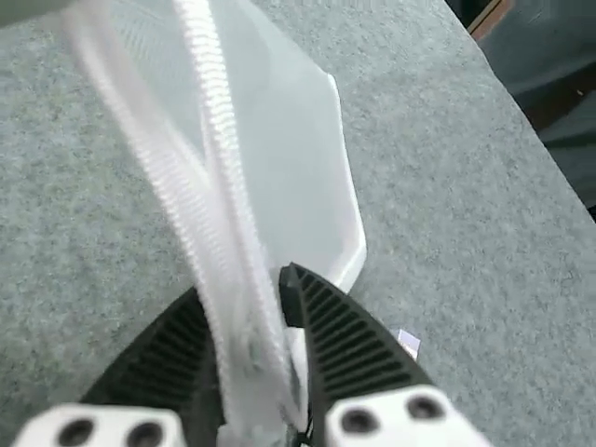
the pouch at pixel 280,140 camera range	28.1 centimetres
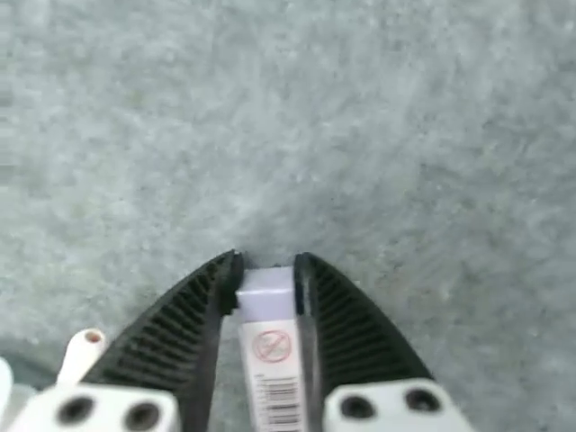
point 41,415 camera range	7.1 centimetres
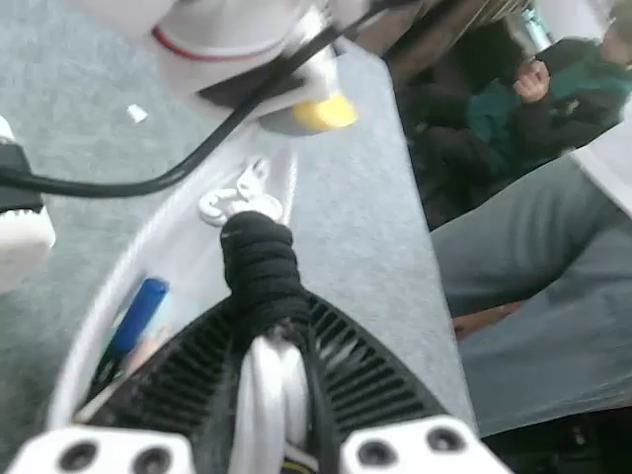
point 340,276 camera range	47.6 centimetres
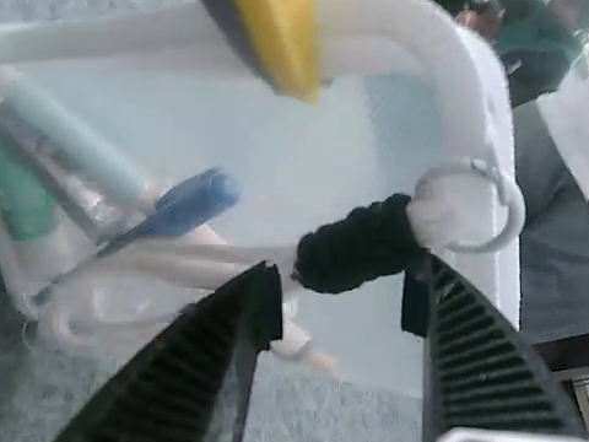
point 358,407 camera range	47.9 centimetres
